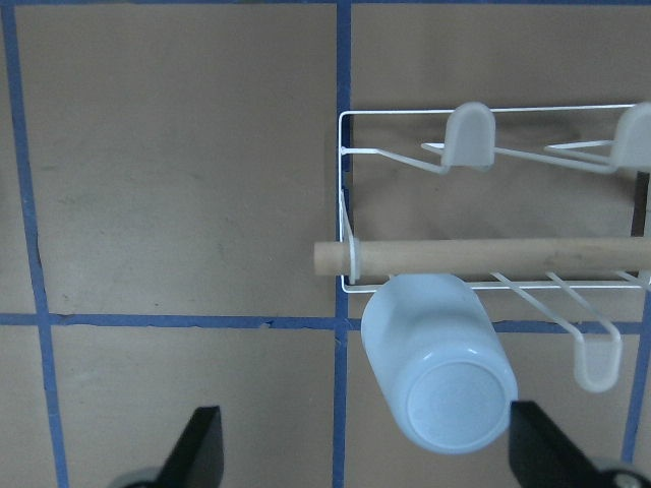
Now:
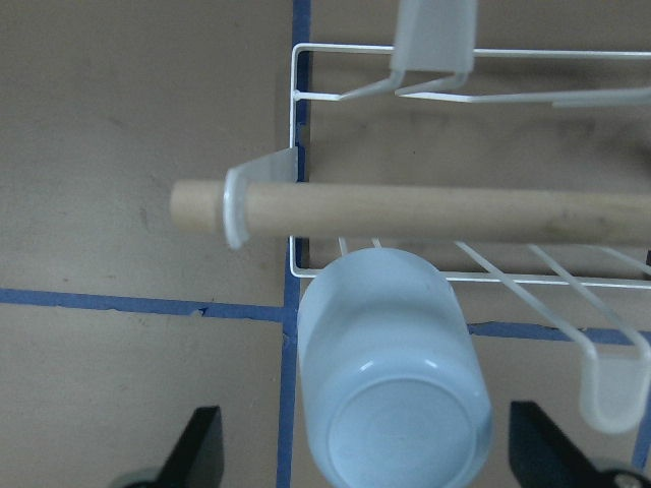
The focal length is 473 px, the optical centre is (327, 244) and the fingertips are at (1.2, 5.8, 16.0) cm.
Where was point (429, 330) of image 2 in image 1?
[470, 330]
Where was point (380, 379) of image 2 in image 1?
[440, 363]
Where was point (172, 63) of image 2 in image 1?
[240, 128]
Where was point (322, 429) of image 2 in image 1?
[403, 399]
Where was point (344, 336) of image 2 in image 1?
[410, 336]
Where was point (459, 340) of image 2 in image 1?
[488, 334]
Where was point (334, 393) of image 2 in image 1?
[408, 375]
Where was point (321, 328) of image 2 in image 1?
[390, 332]
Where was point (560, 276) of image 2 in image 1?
[554, 281]
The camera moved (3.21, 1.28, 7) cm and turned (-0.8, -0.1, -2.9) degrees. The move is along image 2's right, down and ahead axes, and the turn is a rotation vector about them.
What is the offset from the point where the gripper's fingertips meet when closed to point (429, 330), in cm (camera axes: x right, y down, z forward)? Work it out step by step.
In image 1: (470, 330)
Lens distortion: small
Without the rotation = (470, 330) rotated by (0.8, 0.1, 2.9) degrees = (466, 330)
Disparity in x = 466 - 429 = 37 px
Pixels from centre = 466 - 327 = 139 px
Depth = (focal length * move right - pixels from centre * move ahead) / disparity = (473 * 3.21 - 139 * 7) / 37 = (1518.33 - 973) / 37 = 545.33 / 37 = 14.7 cm
Right of the camera = (x - centre x) * depth / focal length = (429 - 327) * 14.7 / 473 = 3.2 cm
Down from the camera = (y - centre y) * depth / focal length = (330 - 244) * 14.7 / 473 = 2.7 cm
Offset = (right, down, depth) - fingertips = (3.2, 2.7, 14.7) - (1.2, 5.8, 16.0) = (2.0, -3.1, -1.3) cm
Between the fingers? no
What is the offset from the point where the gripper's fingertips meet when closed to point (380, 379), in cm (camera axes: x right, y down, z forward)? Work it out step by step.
In image 1: (440, 363)
Lens distortion: small
Without the rotation = (440, 363) rotated by (0.8, 0.1, 2.9) degrees = (434, 362)
Disparity in x = 434 - 380 = 54 px
Pixels from centre = 434 - 327 = 107 px
Depth = (focal length * move right - pixels from centre * move ahead) / disparity = (473 * 3.21 - 107 * 7) / 54 = (1518.33 - 749) / 54 = 769.33 / 54 = 14.2 cm
Right of the camera = (x - centre x) * depth / focal length = (380 - 327) * 14.2 / 473 = 1.6 cm
Down from the camera = (y - centre y) * depth / focal length = (379 - 244) * 14.2 / 473 = 4.1 cm
Offset = (right, down, depth) - fingertips = (1.6, 4.1, 14.2) - (1.2, 5.8, 16.0) = (0.4, -1.7, -1.8) cm
Between the fingers? no
